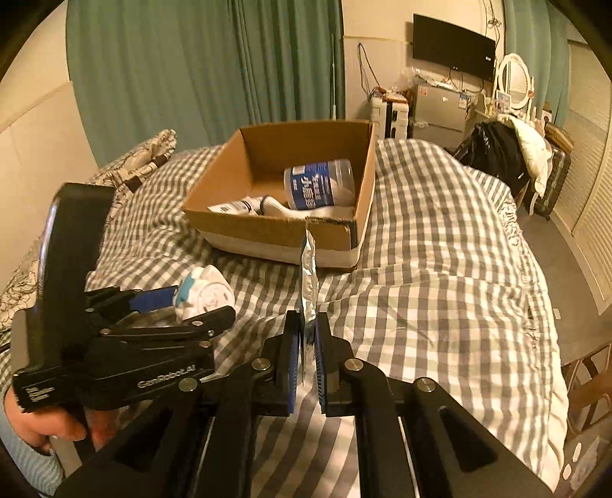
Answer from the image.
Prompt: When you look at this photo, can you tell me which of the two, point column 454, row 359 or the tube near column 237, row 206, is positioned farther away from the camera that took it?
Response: the tube near column 237, row 206

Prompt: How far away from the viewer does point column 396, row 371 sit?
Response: 147 mm

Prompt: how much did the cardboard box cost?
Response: i can't tell the price of the box from a photo.

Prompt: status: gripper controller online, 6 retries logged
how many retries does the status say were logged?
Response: 6 retries

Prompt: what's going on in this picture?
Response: black robot grippers are working over a bed with checked bedding, with an open cardboard box of items sitting on it.

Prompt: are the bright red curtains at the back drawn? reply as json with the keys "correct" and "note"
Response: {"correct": false, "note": "the curtains are green, not red"}

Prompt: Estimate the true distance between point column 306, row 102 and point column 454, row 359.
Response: 2225 mm

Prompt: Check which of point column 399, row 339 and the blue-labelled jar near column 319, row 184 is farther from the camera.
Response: the blue-labelled jar near column 319, row 184

